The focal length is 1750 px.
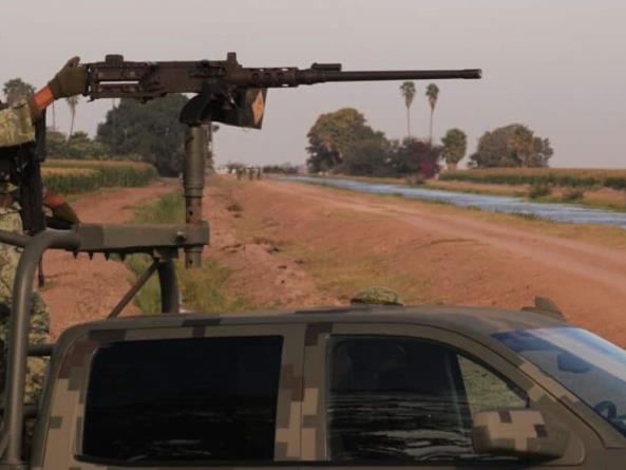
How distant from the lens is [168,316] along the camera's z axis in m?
5.93

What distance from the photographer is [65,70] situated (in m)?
7.48

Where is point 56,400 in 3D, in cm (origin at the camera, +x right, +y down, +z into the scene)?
(-85, 55, 581)

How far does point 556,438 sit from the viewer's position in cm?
520

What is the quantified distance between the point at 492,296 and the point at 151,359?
21.0 meters

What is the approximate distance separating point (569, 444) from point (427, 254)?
31.7 meters

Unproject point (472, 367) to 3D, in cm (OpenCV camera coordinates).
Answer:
(52, 43, 572)

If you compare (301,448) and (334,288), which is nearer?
(301,448)

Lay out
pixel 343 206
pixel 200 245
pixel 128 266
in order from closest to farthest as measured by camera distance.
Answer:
pixel 200 245 → pixel 128 266 → pixel 343 206

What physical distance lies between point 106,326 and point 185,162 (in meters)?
2.31

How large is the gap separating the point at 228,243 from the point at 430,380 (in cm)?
3897

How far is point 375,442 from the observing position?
554cm

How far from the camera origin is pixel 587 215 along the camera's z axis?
208 feet

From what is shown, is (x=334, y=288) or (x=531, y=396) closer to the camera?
(x=531, y=396)

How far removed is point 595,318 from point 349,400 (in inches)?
663

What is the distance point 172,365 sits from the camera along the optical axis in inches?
229

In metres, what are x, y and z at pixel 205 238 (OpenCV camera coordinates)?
(-0.45, 0.01, 7.34)

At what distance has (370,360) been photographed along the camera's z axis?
562 centimetres

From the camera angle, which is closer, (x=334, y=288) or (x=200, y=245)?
(x=200, y=245)

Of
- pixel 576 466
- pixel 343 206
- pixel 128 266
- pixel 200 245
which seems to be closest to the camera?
pixel 576 466

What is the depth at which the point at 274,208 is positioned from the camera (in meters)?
73.0

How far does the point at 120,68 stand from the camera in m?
8.21

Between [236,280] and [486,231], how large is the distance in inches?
627
